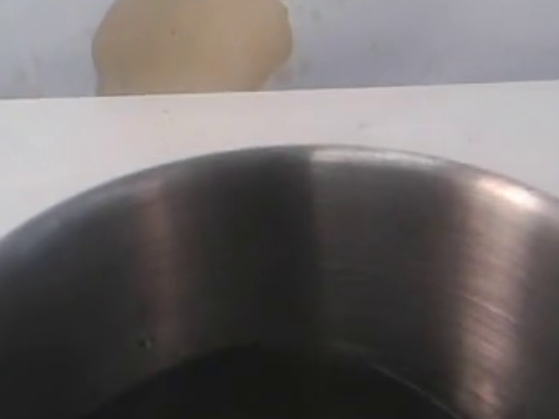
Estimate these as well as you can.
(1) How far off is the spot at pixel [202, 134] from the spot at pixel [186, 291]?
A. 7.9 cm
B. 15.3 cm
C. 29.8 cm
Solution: C
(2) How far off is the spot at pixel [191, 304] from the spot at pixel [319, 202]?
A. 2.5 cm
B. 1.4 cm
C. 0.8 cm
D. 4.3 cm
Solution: A
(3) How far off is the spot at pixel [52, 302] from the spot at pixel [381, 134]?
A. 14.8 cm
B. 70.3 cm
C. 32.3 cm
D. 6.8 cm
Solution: C
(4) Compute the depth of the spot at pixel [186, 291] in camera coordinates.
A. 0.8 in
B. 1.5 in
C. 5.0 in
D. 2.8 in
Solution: C
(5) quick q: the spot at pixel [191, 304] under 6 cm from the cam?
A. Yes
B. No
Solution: B
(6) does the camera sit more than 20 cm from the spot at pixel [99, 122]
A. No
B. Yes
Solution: B
